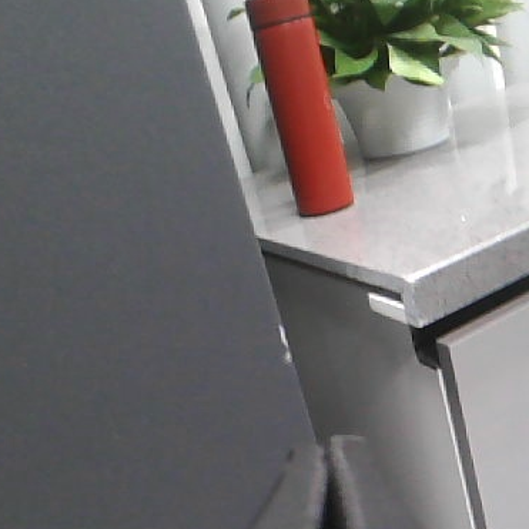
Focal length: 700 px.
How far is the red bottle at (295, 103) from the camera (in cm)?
81.9
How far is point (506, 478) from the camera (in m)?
0.698
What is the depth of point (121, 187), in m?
0.391
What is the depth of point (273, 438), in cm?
47.7
